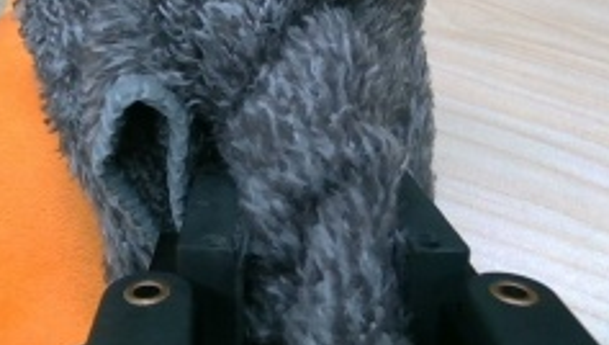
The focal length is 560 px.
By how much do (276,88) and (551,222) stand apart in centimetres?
16.7

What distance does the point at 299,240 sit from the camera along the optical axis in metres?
0.08

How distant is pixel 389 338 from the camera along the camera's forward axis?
73mm

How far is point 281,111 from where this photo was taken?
3.12 inches

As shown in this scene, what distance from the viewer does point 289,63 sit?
0.08 metres

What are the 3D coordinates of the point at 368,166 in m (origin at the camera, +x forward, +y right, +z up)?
(0.080, 0.009, 0.001)

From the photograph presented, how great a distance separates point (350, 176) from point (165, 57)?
0.112 ft

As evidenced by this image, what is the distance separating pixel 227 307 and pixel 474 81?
7.97 inches

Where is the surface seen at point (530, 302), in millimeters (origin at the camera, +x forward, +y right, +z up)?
(72, 28, -16)

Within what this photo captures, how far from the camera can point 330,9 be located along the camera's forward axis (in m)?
0.09

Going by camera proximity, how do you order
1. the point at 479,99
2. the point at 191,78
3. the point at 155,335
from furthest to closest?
the point at 479,99
the point at 191,78
the point at 155,335

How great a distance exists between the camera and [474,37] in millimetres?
261

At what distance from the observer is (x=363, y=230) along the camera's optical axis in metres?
0.08

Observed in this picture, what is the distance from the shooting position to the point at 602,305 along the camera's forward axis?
0.20 meters

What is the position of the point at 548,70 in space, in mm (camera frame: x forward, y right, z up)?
(251, 105, 44)

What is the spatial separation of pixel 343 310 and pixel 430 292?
0.01 metres

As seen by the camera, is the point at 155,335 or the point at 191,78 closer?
the point at 155,335

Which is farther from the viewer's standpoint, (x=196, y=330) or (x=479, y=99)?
(x=479, y=99)

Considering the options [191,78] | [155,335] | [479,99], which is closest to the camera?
[155,335]

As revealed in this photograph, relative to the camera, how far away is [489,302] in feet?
0.23

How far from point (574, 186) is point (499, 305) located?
17.1cm

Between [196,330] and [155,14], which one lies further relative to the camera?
[155,14]
